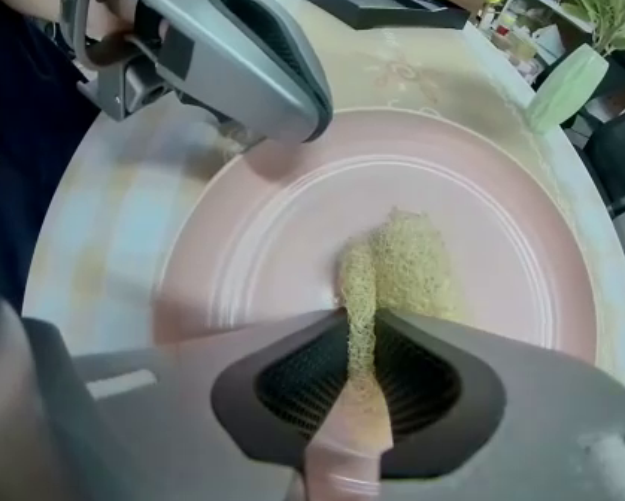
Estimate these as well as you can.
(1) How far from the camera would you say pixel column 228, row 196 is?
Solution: About 11.5 cm
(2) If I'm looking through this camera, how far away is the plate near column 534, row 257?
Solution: About 11.5 cm
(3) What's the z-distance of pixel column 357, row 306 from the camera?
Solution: About 11.3 cm
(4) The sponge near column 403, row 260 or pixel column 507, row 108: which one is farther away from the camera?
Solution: Pixel column 507, row 108
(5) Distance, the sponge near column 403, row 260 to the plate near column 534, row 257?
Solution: About 10.7 cm
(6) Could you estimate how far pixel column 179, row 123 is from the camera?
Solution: About 16.1 cm
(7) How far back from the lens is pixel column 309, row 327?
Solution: About 9.9 cm
